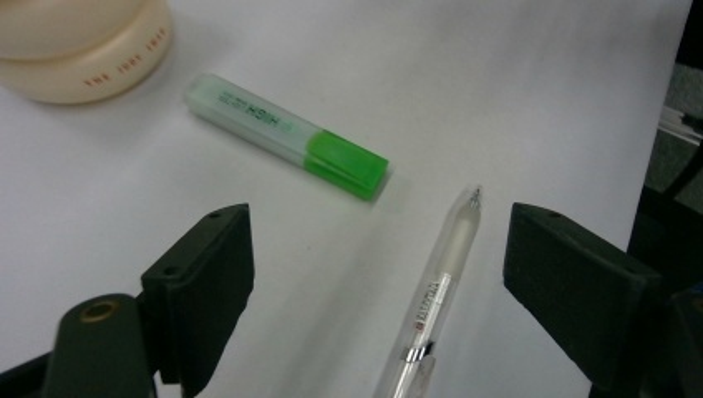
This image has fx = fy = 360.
Q: Between point <436, 118> and the pen near <440, 281>, what's closest to the camera?
A: The pen near <440, 281>
Q: Does point <362, 276> appear closer to the camera than point <390, 80> in this picture? Write 1 for yes and 0 for no.
A: 1
Q: Work out how far the pen near <440, 281> is from point <465, 204>.
A: 1.8 in
Q: Camera-wise, point <465, 204> or point <159, 327>, which is closer?
A: Point <159, 327>
Q: What's the depth of point <481, 47> in this frame?
A: 9.7 in
Q: So how far away from us is point <92, 40> in this picture?
A: 6.8 in
